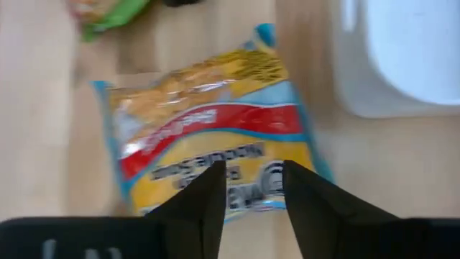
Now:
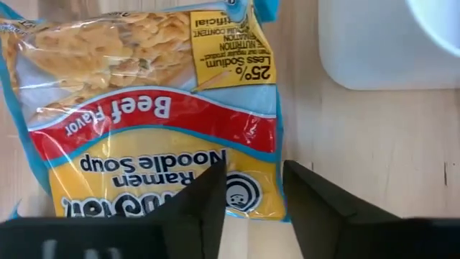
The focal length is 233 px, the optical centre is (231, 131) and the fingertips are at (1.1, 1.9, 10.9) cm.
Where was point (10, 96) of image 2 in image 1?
[110, 139]
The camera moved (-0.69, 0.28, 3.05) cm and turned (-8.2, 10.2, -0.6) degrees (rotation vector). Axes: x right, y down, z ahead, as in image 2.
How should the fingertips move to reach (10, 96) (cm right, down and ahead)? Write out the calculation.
Same point in image 1: (110, 139)
Lens distortion: small
Without the rotation = (110, 139) rotated by (8.2, -10.2, 0.6) degrees = (50, 103)
Shift in x = 50 - 10 = 40 px
Pixels from centre = 50 - 231 = -181 px
Depth = (focal length * move right - pixels from centre * move ahead) / shift = (233 * (-0.69) - (-181) * 3.05) / 40 = (-160.77 - (-552.05)) / 40 = 391.28 / 40 = 9.8 cm
Right of the camera = (x - centre x) * depth / focal length = (10 - 231) * 9.8 / 233 = -9.3 cm
Down from the camera = (y - centre y) * depth / focal length = (96 - 131) * 9.8 / 233 = -1.5 cm
From the fingertips = (right, down, depth) - fingertips = (-9.3, -1.5, 9.8) - (1.1, 1.9, 10.9) = (-10.4, -3.4, -1.1) cm
Between the fingers? no
